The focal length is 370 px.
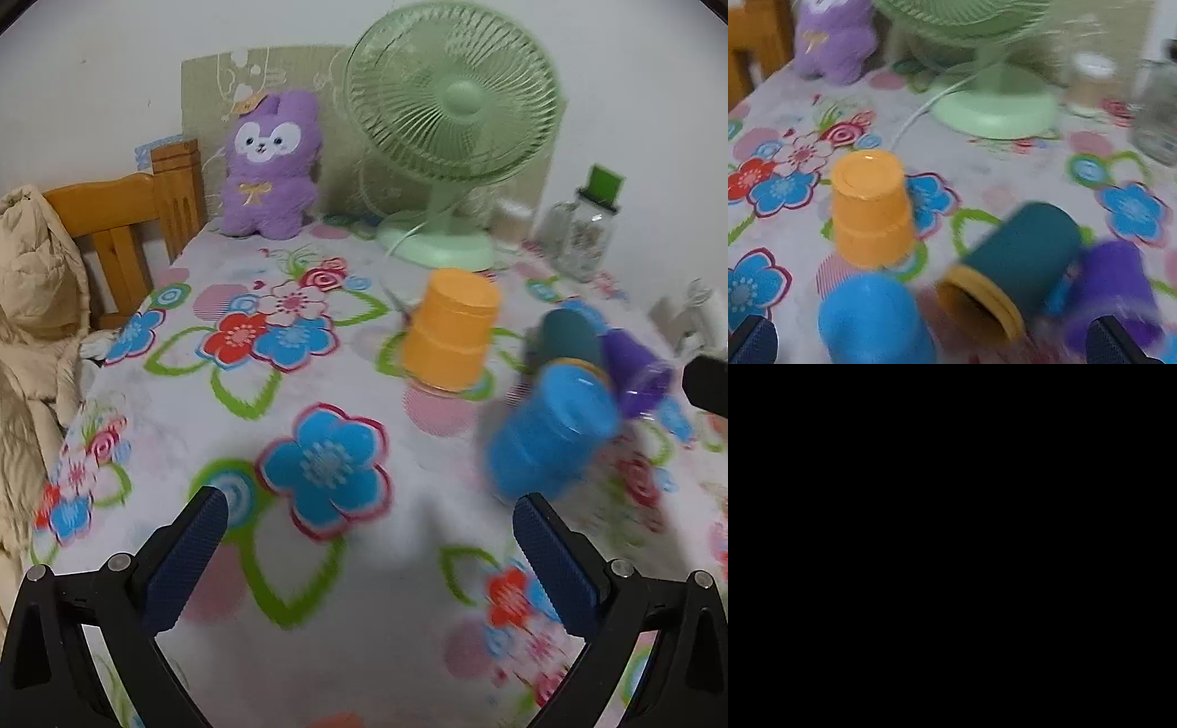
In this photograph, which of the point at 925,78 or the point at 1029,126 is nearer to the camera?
the point at 1029,126

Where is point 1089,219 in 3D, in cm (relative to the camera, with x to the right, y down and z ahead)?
(13.2, 3.4, 33.7)

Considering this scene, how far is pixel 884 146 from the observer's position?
0.404 m

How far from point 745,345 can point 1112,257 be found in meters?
0.229

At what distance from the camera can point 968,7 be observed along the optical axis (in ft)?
0.979

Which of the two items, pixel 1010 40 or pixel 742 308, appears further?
pixel 1010 40

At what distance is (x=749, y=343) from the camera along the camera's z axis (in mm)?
84

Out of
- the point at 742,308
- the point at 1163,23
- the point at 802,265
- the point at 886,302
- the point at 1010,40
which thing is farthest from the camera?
the point at 1163,23

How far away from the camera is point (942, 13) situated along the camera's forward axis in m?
0.313

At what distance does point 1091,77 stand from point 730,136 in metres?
0.469

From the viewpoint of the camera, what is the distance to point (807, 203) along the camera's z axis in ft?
1.106

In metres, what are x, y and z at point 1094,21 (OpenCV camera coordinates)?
(0.199, -0.228, 0.455)

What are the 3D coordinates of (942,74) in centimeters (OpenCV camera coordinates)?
(-1.2, -14.7, 49.1)

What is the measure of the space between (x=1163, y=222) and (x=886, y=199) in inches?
11.00

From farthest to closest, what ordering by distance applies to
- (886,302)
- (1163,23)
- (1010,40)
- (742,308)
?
(1163,23)
(1010,40)
(742,308)
(886,302)

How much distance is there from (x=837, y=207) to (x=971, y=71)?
1.003 feet

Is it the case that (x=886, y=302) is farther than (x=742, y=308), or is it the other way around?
(x=742, y=308)

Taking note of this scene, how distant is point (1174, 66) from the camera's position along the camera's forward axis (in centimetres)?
34.6

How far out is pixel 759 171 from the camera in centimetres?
37.0

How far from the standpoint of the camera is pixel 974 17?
1.017 ft

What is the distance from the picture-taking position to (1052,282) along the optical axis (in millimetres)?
238

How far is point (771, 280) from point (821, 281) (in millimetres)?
45

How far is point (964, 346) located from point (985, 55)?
32.4cm
